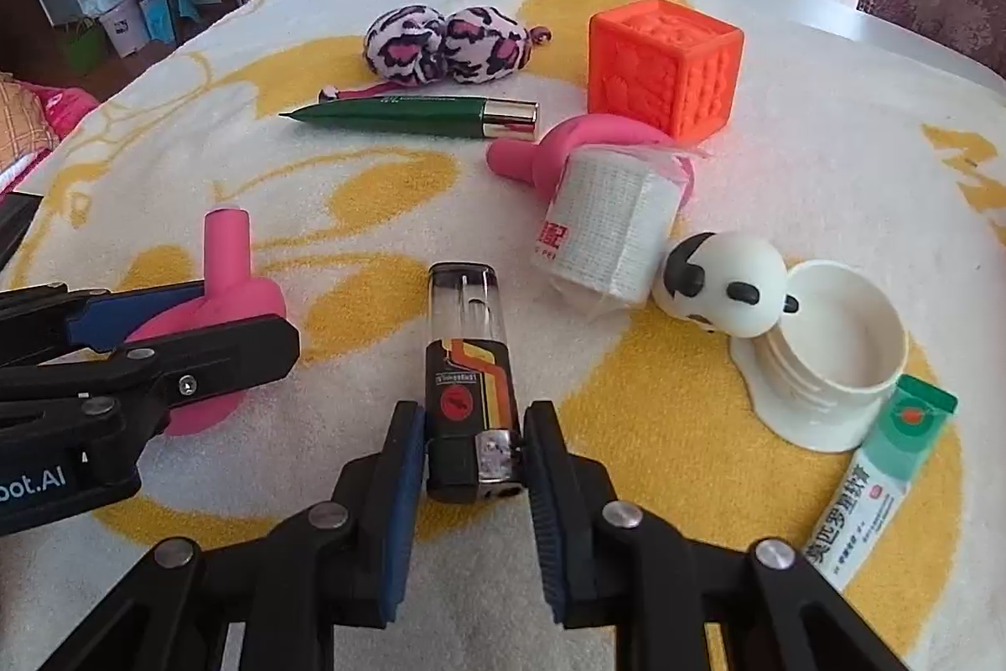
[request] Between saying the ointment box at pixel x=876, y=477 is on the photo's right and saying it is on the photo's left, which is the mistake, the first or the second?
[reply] The second
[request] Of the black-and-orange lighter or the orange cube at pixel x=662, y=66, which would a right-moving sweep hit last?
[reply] The orange cube
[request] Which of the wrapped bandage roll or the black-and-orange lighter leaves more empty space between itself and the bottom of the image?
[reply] The wrapped bandage roll
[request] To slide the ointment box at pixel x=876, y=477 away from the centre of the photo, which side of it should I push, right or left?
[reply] Left
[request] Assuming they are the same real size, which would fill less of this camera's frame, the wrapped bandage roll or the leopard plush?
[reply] The leopard plush
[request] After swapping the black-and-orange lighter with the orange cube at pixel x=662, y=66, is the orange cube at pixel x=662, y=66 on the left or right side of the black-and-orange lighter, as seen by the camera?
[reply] Left
